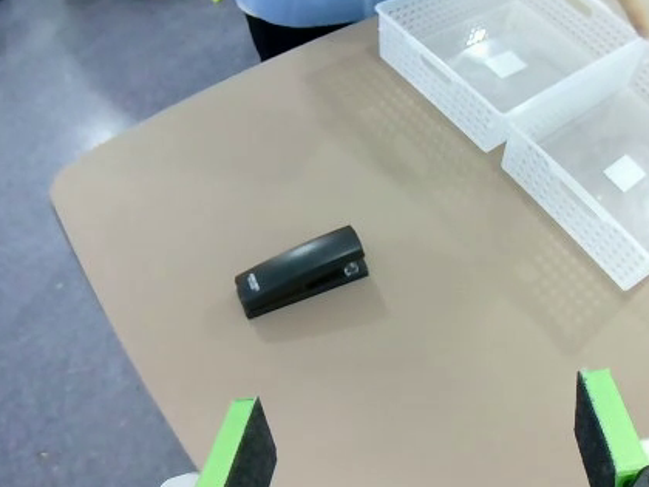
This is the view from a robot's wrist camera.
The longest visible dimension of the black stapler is 114 mm.
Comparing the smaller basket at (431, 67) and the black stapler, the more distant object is the smaller basket.
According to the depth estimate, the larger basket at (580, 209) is 529 mm from the camera.
